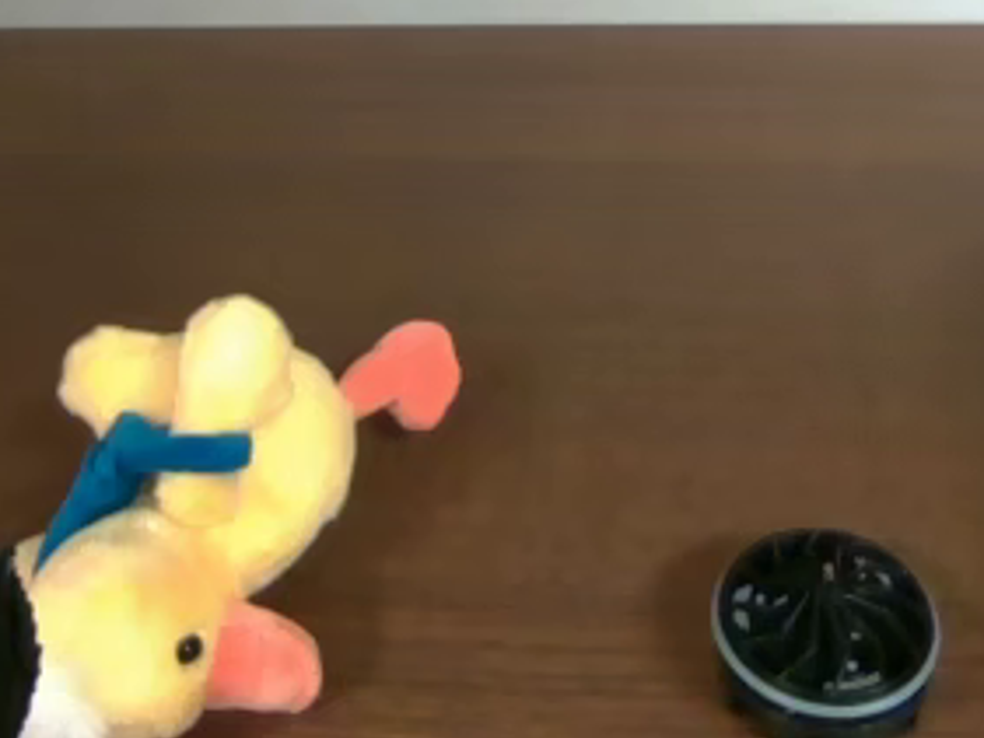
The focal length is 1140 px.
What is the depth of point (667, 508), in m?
0.328
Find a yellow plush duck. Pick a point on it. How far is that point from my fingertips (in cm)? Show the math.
Where the fingertips would meet: at (565, 611), depth ≈ 9.5 cm
Yellow plush duck: at (215, 410), depth ≈ 27.6 cm
Forward = object depth - fingertip depth = 27.6 - 9.5 = 18.1 cm
Right of the fingertips ≈ -8.7 cm
Down from the fingertips ≈ 1.5 cm
Total distance = sqrt(forward^2 + right^2 + down^2) = sqrt(18.1^2 + (-8.7)^2 + 1.5^2) = 20.1 cm
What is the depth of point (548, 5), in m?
0.630
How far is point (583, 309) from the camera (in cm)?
41.1
